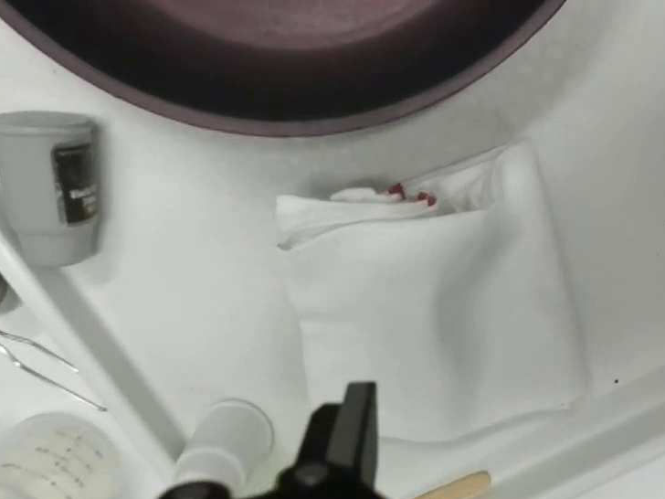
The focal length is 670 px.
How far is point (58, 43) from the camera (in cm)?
28.5
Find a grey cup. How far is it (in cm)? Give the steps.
Location: (45, 187)
Edges: (41, 111), (41, 265)
Size in the image = 265 - 111 = 154 px
True size ≈ 7.4 cm
Distance = focal length × true size / size in the image = 670 × 7.4 / 154 = 32.2 cm
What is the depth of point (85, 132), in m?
0.326
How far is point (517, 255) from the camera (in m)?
0.350
